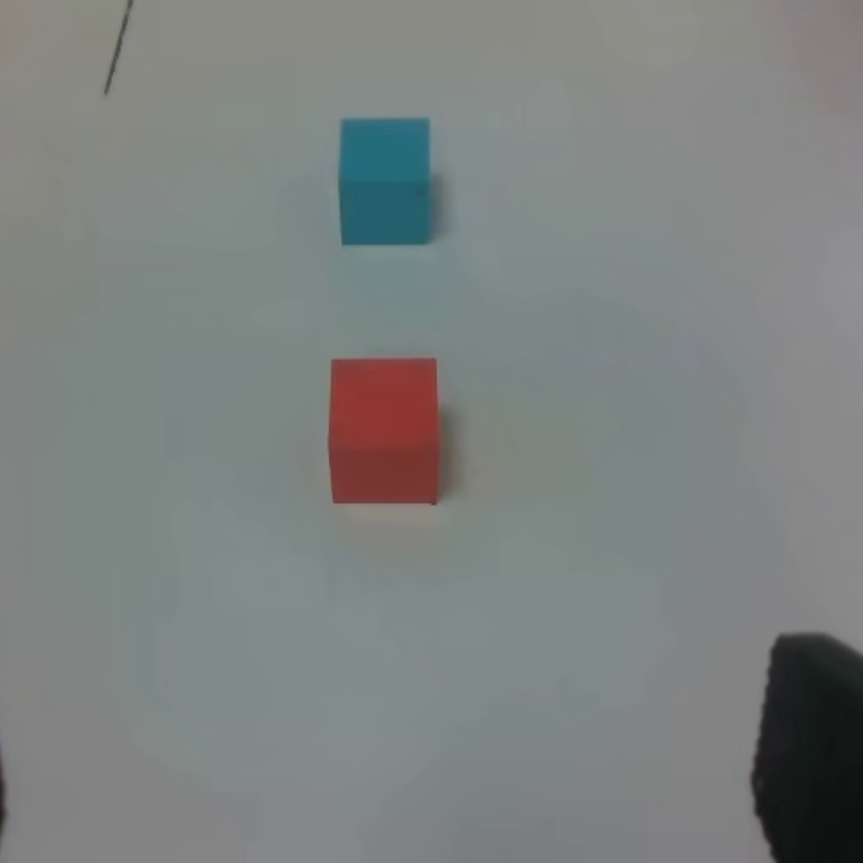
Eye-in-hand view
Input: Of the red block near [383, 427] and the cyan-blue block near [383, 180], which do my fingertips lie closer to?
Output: My pick is the red block.
